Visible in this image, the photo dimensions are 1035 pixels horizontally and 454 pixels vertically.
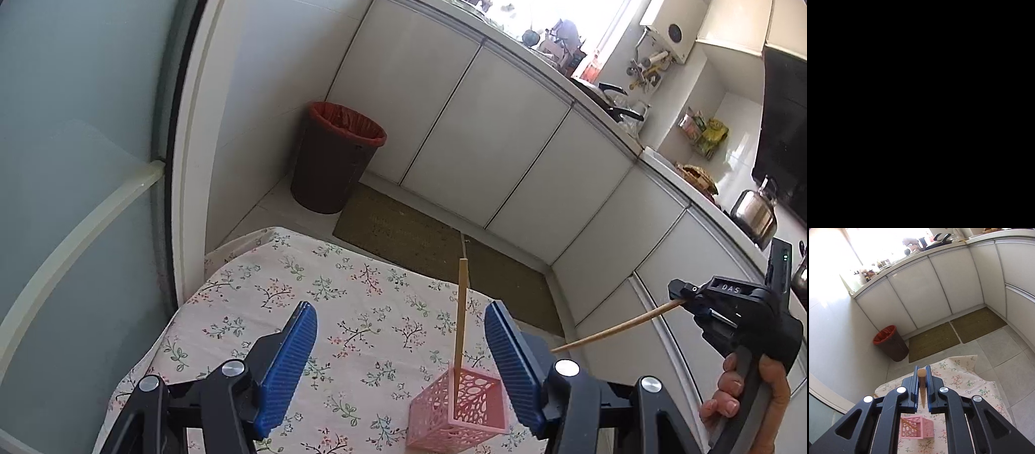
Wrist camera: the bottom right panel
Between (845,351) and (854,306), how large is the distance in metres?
0.481

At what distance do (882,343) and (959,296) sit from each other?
2.758ft

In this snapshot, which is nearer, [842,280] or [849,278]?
[842,280]

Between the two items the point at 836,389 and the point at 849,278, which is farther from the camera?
the point at 849,278

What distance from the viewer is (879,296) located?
2.912 ft

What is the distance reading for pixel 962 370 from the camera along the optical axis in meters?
0.422

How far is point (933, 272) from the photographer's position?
2.587 feet

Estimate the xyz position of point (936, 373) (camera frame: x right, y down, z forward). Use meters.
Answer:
(0.063, 0.141, 0.446)

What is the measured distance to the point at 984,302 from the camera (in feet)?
3.244

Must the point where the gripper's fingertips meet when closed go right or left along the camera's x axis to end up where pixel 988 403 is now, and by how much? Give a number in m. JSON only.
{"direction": "right", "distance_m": 0.047}

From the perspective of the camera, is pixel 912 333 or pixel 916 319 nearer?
pixel 916 319

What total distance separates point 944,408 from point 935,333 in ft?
3.465

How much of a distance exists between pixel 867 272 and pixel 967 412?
1679mm

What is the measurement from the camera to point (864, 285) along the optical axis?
31.28 inches

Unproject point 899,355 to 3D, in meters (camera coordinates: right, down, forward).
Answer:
(-0.217, 0.143, 1.013)

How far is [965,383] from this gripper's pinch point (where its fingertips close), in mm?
310

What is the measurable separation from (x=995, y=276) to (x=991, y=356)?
2.010 ft

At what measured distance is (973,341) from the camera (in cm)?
81.7

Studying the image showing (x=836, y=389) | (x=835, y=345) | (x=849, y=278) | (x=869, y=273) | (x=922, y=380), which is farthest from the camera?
(x=869, y=273)

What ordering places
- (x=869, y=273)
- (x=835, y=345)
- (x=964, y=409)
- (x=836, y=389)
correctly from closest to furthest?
1. (x=964, y=409)
2. (x=836, y=389)
3. (x=835, y=345)
4. (x=869, y=273)

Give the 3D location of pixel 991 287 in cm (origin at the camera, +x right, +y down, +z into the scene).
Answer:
(59.7, -46.7, 68.9)

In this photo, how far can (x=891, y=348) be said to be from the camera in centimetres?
93.2

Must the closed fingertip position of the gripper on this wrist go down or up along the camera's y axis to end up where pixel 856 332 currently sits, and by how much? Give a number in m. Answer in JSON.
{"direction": "up", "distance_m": 0.113}

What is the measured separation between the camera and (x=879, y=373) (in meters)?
0.891

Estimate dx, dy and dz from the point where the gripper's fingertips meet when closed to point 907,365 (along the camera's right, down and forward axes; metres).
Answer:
(-0.139, 0.186, 0.833)

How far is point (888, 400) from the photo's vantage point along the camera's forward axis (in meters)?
0.066

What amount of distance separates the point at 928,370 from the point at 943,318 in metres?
1.056
